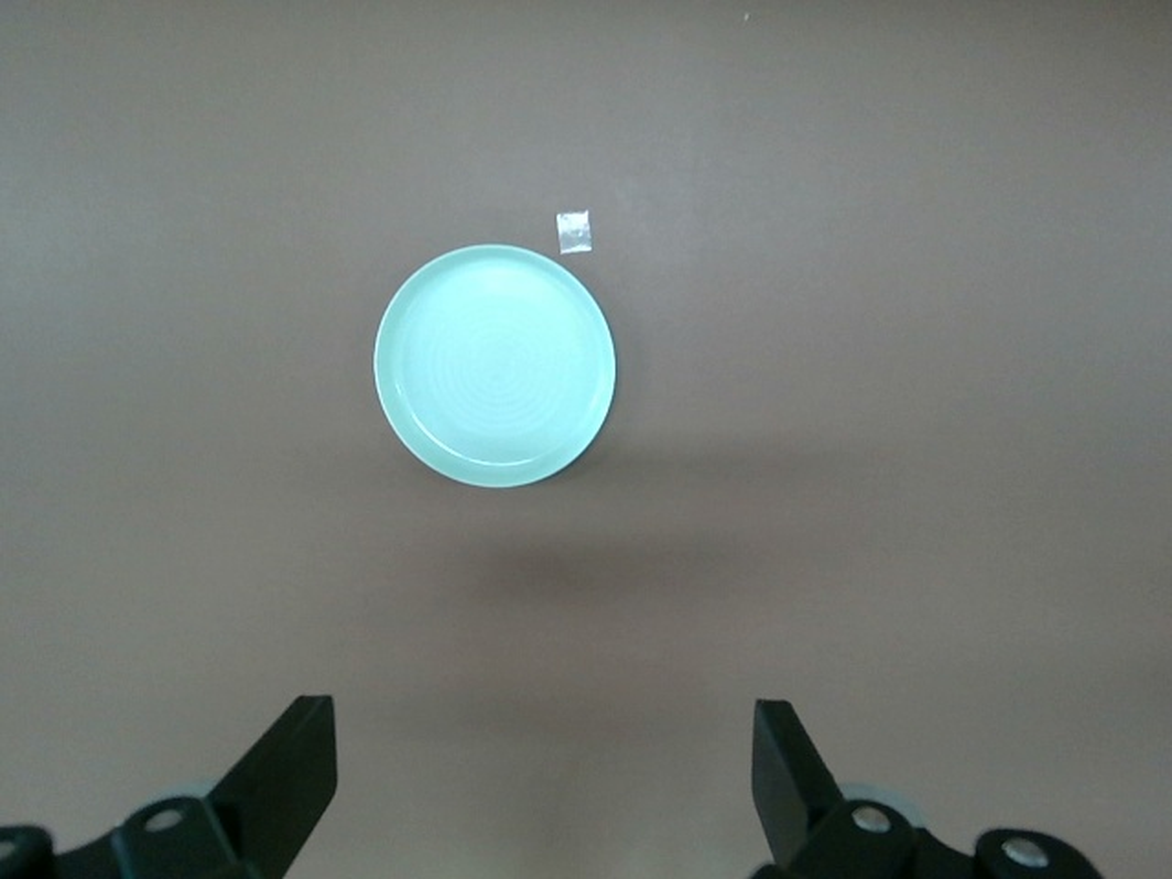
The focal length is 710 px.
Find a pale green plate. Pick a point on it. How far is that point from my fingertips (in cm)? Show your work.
Where the fingertips would meet: at (547, 715), depth: about 16.4 cm
Pale green plate: at (495, 348), depth: about 55.4 cm
Ahead = object depth - fingertip depth = 55.4 - 16.4 = 39.0 cm
Right of the fingertips: about -6.5 cm
Down from the fingertips: about -13.9 cm
Distance = sqrt(ahead^2 + right^2 + down^2) = sqrt(39.0^2 + (-6.5)^2 + (-13.9)^2) = 41.9 cm
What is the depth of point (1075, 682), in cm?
59.6
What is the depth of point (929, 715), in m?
0.605
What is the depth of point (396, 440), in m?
0.572
